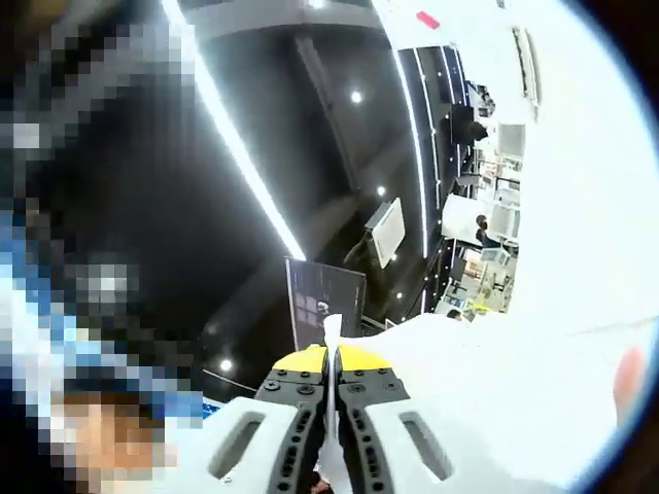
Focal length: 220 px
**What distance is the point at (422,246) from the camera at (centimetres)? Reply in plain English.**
The distance between the lens and the point at (422,246) is 539 cm.

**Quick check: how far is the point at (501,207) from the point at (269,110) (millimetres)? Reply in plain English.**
The distance separating the point at (501,207) and the point at (269,110) is roughly 3226 mm.

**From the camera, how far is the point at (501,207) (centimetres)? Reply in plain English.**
The point at (501,207) is at a depth of 229 cm.

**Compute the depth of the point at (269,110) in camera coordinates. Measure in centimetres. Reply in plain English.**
The distance from the camera to the point at (269,110) is 195 cm.

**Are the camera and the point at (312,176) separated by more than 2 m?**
yes

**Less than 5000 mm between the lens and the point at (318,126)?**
yes

